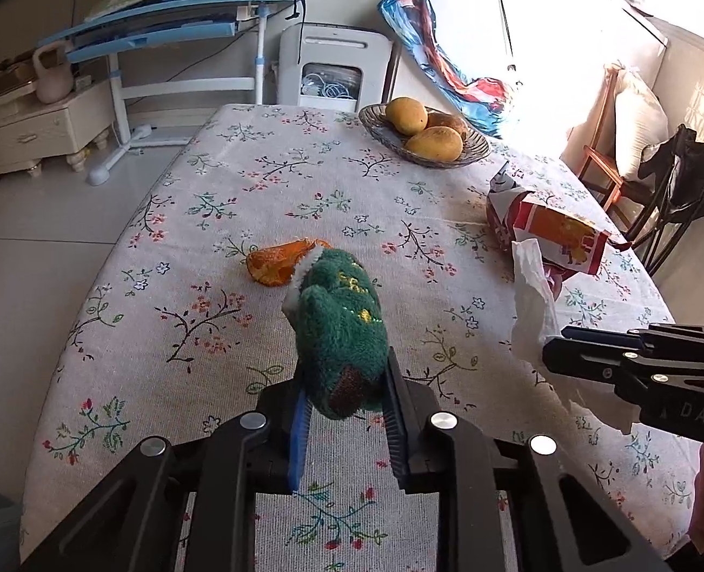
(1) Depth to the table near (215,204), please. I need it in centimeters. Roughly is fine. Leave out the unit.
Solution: 22
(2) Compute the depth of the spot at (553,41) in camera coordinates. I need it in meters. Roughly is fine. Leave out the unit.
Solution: 0.76
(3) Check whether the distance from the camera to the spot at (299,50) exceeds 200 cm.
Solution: No.
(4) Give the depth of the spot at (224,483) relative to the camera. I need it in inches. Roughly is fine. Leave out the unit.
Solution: 2
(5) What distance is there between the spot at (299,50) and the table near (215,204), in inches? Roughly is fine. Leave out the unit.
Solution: 35
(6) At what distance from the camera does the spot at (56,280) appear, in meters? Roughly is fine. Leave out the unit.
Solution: 0.62
